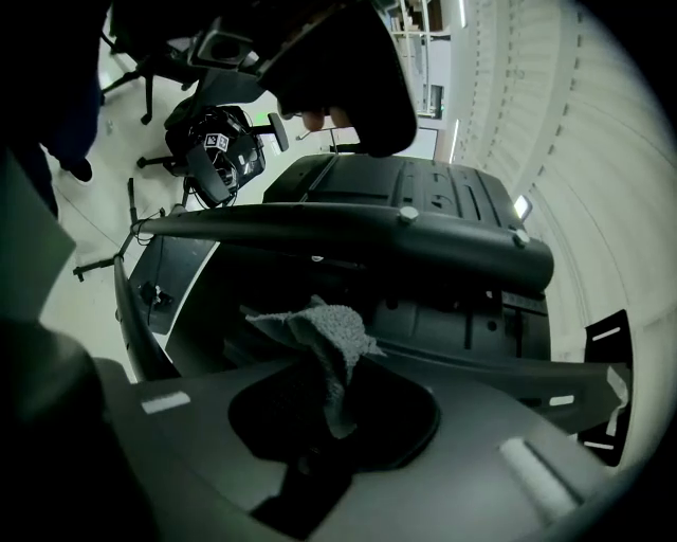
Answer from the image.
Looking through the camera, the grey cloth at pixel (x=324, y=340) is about 8.6 centimeters away.
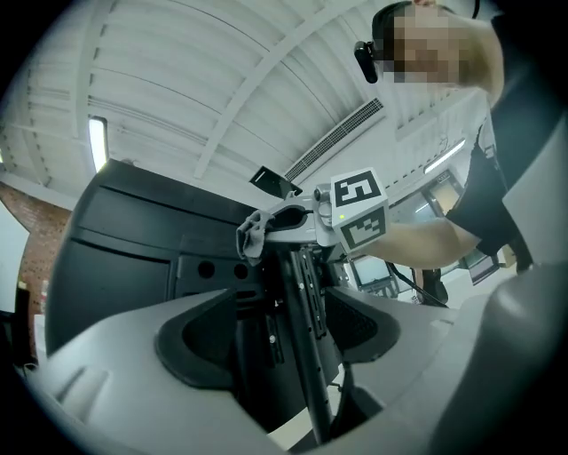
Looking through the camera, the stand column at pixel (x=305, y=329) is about 22.7 centimeters away.
